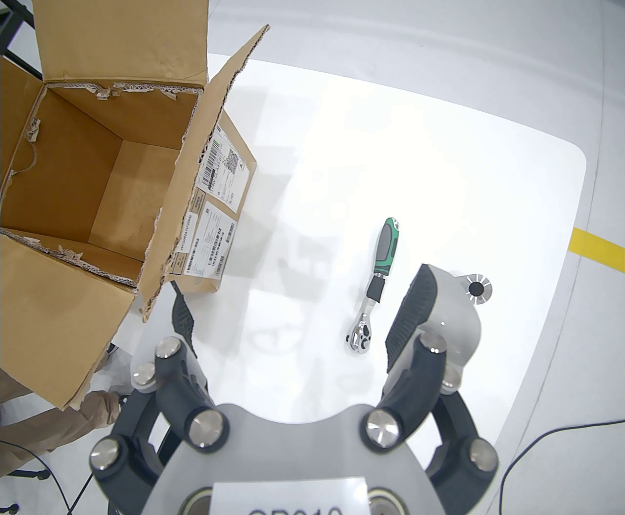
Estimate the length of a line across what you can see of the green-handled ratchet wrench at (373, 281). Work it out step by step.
Physical span ≈ 20.2 cm
Endpoints: (354, 352), (392, 217)
Span in the image = sqrt((392 - 354)^2 + (352 - 217)^2) = 140 px
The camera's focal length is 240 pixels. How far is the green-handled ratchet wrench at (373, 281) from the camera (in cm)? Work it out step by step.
Depth = focal length * physical span / span in the image = 240 * 20.2 / 140 = 34.6 cm
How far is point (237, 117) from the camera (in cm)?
42.7
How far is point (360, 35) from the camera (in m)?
1.123
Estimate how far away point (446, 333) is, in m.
0.079
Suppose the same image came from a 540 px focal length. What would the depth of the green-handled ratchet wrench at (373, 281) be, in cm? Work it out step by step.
Depth = focal length * physical span / span in the image = 540 * 20.2 / 140 = 77.9 cm
